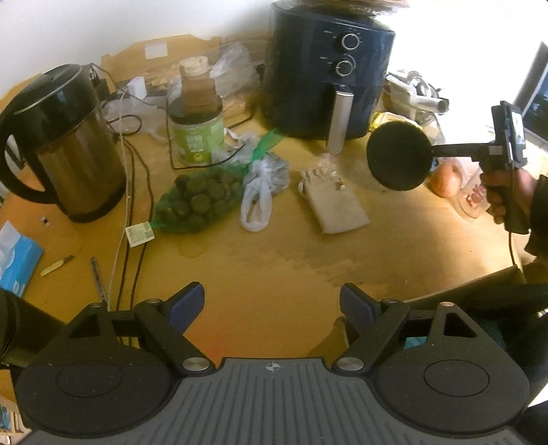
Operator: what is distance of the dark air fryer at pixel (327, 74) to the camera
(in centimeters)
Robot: Estimated at 39.7 cm.
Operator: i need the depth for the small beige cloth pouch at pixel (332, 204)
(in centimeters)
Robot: 41.8 cm, roughly.
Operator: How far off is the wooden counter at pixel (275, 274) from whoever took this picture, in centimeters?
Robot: Close to 35.9 cm.
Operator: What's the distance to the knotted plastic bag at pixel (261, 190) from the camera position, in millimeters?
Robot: It's about 418 mm away.
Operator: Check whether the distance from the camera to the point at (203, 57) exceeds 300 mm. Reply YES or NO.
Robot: YES
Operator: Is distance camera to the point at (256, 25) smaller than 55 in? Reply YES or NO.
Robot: YES
